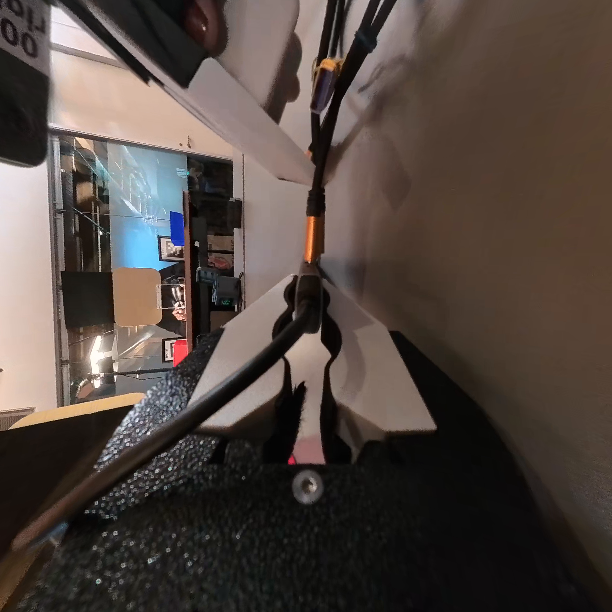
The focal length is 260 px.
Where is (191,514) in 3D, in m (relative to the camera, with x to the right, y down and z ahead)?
(-0.020, 0.037, 0.046)

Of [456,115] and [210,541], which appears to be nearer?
[210,541]

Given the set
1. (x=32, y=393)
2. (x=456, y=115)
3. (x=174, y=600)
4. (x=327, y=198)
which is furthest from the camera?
(x=32, y=393)

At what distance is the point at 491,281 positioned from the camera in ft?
0.257

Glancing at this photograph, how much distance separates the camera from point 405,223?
0.365 ft

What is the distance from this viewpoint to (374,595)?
0.125 ft

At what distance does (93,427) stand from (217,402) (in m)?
0.493

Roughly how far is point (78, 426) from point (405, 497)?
54.3cm

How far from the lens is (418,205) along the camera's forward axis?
104mm

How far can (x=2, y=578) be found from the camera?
5.552 feet

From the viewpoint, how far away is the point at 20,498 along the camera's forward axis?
1.195 ft

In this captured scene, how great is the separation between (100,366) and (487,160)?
1.847m

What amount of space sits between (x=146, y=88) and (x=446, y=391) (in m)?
4.898

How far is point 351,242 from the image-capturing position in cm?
15.0

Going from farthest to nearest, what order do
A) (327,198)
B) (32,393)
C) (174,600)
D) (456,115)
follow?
(32,393)
(327,198)
(456,115)
(174,600)

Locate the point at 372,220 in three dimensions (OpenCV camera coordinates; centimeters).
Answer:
(3.4, -4.3, 13.2)

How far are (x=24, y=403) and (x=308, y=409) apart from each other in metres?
4.422

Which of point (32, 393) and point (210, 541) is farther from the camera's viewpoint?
point (32, 393)

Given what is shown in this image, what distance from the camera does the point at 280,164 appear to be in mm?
120

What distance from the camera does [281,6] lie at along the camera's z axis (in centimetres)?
10.1

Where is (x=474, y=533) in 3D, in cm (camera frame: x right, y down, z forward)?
(2.9, 3.9, 4.4)

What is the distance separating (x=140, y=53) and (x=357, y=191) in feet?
0.348

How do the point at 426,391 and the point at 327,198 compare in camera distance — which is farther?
the point at 327,198
